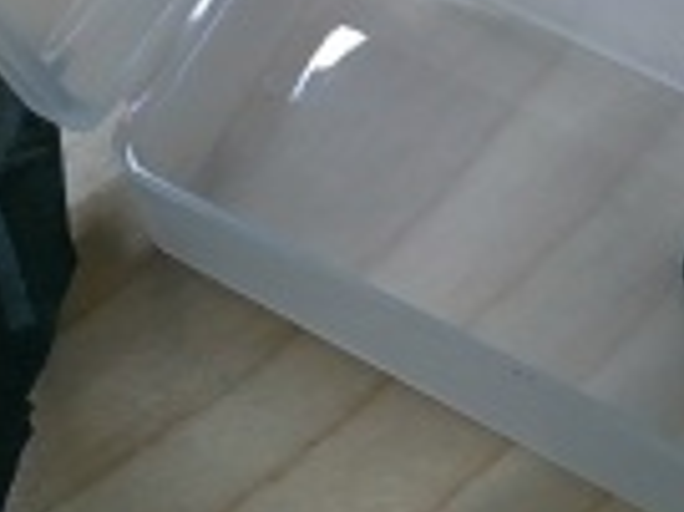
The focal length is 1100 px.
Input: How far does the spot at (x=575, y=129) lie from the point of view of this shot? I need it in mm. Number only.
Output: 113
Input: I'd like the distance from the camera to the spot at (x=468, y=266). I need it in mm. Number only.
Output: 108
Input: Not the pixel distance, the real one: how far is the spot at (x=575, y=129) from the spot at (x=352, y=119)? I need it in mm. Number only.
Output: 23
